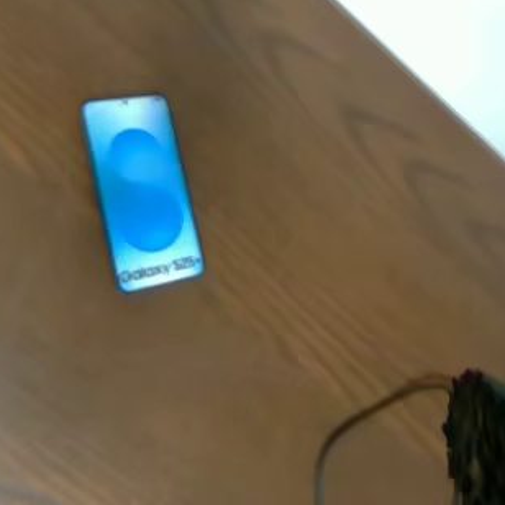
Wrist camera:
Quick check: width of the phone at (130, 130)?
=> 7.3 cm.
